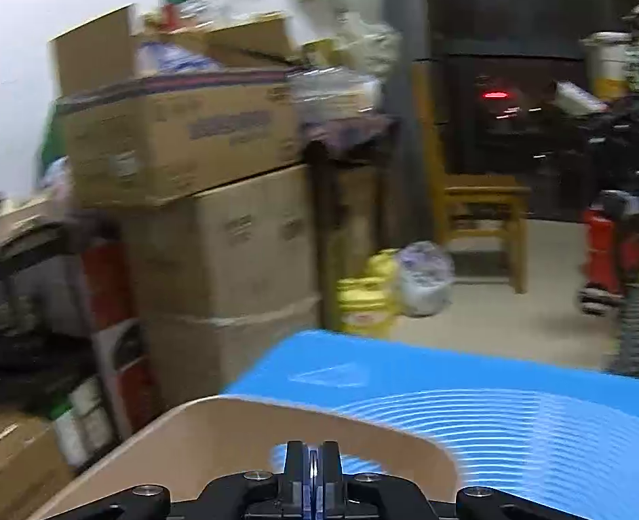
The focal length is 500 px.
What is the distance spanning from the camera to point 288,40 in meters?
1.150

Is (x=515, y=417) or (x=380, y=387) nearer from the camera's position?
(x=515, y=417)

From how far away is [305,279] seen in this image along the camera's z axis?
1.269 meters

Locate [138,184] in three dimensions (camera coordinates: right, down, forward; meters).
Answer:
(-0.318, -0.140, 0.856)

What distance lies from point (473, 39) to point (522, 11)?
360mm

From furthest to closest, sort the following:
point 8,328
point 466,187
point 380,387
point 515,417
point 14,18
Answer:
point 466,187
point 14,18
point 8,328
point 380,387
point 515,417

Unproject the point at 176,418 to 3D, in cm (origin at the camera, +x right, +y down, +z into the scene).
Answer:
(-9.5, 10.2, 31.4)

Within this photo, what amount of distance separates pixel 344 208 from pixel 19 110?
100.8 centimetres

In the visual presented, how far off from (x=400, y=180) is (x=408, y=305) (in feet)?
1.920

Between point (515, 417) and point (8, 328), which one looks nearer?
point (515, 417)

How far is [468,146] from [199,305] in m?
2.388

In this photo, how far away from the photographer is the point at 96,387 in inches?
42.10

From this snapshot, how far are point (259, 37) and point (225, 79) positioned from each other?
0.283 m

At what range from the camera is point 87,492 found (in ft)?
0.816

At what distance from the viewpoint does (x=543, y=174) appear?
2.875m

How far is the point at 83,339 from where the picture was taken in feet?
3.474

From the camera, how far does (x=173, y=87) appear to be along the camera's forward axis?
843mm

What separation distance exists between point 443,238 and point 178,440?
1756 mm

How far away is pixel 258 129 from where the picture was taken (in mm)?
1069

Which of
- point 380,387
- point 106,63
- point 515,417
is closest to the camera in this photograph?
point 515,417

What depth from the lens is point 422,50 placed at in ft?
6.938

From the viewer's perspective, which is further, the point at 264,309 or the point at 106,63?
the point at 264,309

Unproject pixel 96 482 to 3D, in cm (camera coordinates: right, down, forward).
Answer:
(-13.1, 12.5, 25.5)
